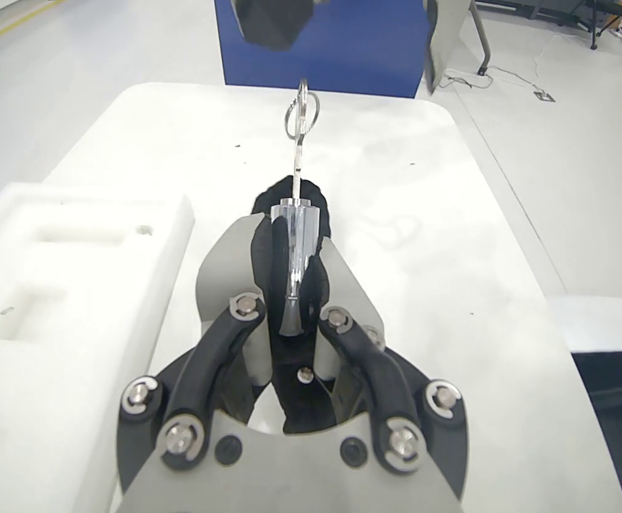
> At what distance from the camera does pixel x=528, y=198 appear? Give it in m.
1.40 metres
> How much more depth does pixel x=58, y=288 have than pixel x=268, y=345? Give it in m.
0.14 metres
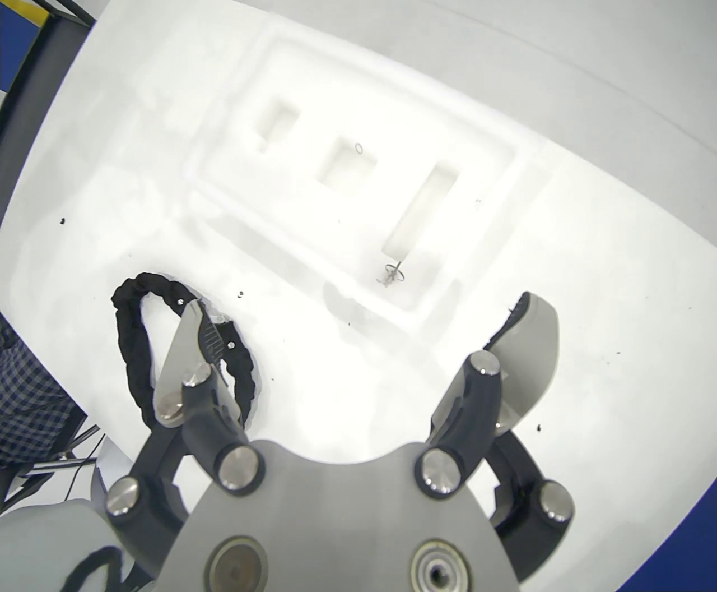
> At what distance from the camera does the key seen at x=391, y=272 appear? Give it in m.
0.25 metres
> How much more depth does pixel x=133, y=98 have than pixel x=403, y=260? Give it in m.
0.09 metres
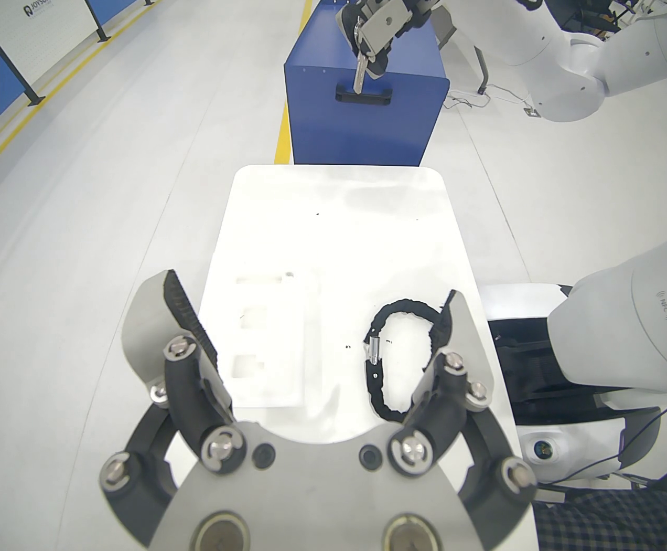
> At what distance from the camera does the blue cabinet seen at x=365, y=129 appear? Give it in m.
0.71 metres
> How much more depth does pixel x=287, y=79 have than pixel x=210, y=416? Give it in m.
0.56 metres
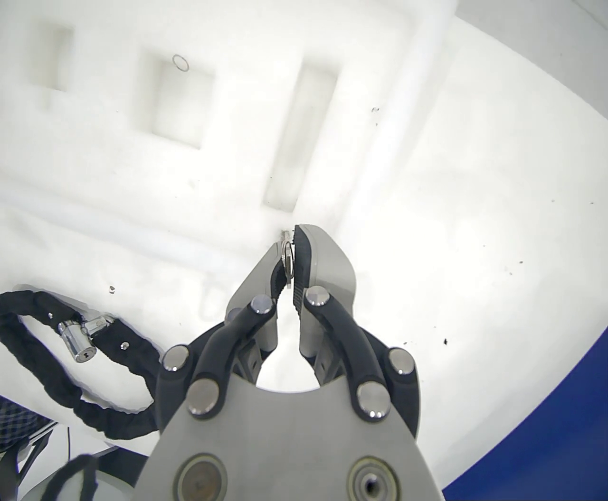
> At what distance from the camera does the white foam tray seen at x=189, y=189 appear? Give it in m.
0.16 metres
